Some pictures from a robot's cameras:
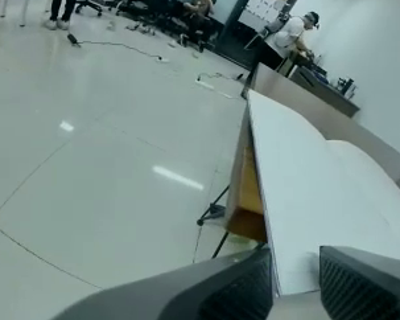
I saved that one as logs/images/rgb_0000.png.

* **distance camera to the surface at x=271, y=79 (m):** 0.46
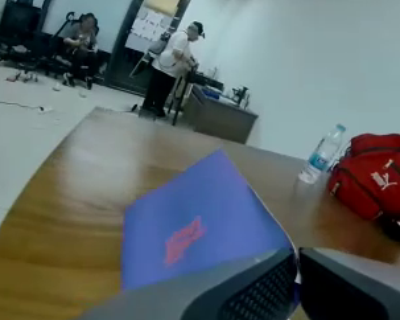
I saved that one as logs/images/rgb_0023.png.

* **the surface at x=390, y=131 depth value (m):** 0.57
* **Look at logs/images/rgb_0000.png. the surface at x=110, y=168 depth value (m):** 1.08
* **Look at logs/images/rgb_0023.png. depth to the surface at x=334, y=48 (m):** 0.92
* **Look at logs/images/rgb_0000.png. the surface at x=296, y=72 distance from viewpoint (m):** 1.97
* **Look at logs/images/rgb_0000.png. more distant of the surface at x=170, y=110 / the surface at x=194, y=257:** surface at x=170, y=110
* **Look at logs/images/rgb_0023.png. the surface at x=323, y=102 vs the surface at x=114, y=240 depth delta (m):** 0.74
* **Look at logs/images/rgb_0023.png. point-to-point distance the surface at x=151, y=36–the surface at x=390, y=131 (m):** 3.90
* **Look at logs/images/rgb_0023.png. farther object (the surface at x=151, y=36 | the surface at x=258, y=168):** surface at x=151, y=36
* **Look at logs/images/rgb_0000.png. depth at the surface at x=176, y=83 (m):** 2.04
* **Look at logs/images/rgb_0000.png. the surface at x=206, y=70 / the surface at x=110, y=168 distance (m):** 2.06
